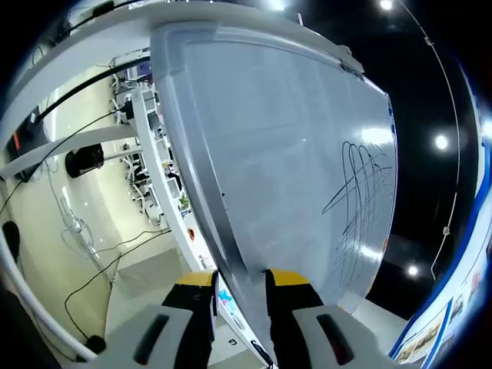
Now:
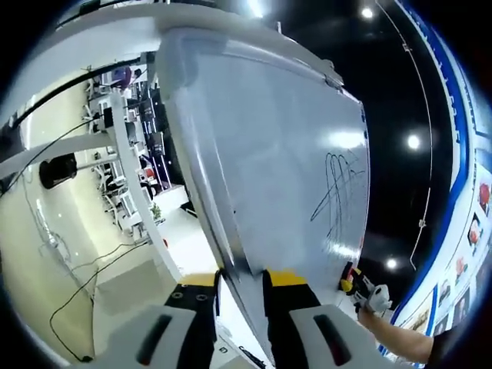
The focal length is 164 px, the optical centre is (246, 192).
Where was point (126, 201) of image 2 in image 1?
[154, 191]
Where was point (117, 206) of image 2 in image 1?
[145, 195]
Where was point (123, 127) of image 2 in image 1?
[145, 120]
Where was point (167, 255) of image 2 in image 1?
[186, 247]
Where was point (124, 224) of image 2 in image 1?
[152, 213]
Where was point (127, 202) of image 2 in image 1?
[156, 192]
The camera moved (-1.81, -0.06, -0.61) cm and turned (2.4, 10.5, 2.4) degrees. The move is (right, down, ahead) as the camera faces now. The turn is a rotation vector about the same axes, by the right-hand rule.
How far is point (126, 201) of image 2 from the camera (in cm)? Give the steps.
Match in image 1: (154, 191)
Lens distortion: too large to triangulate
Depth by eye ≈ 196.8 cm
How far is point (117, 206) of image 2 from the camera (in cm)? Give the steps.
Match in image 1: (145, 195)
Lens distortion: too large to triangulate
Depth by eye ≈ 208.0 cm
